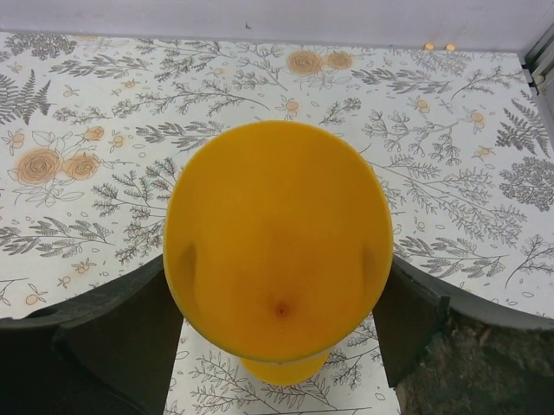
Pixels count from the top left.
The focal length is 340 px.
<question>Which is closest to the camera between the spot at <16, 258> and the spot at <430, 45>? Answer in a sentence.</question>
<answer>Looking at the spot at <16, 258> and the spot at <430, 45>, what sits nearer the lens is the spot at <16, 258>.</answer>
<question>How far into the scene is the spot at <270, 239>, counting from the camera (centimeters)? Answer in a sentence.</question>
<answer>The distance from the camera to the spot at <270, 239> is 15.5 centimeters.</answer>
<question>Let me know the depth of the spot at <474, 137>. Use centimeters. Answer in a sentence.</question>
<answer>Measured from the camera, the spot at <474, 137> is 34.4 centimeters away.</answer>
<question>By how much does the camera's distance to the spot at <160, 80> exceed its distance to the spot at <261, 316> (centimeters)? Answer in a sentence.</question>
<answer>The spot at <160, 80> is more remote from the camera than the spot at <261, 316> by 20.9 centimeters.</answer>
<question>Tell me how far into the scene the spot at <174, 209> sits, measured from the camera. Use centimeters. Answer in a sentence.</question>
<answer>Along the camera's viewing axis, the spot at <174, 209> is 11.6 centimeters out.</answer>
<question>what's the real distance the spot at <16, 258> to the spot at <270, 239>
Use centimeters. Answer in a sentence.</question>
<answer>From the spot at <16, 258> to the spot at <270, 239> it is 24.8 centimeters.</answer>
